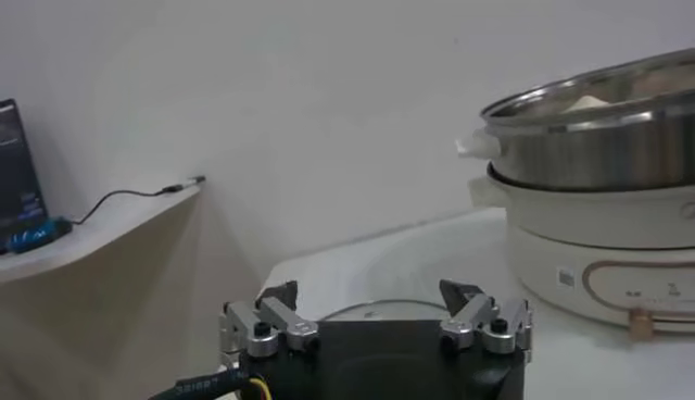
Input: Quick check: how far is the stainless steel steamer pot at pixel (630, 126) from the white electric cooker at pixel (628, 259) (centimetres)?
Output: 11.7 cm
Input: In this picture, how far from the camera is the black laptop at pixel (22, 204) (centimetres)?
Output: 69.9 cm
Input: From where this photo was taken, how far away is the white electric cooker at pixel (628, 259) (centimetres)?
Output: 30.9 cm
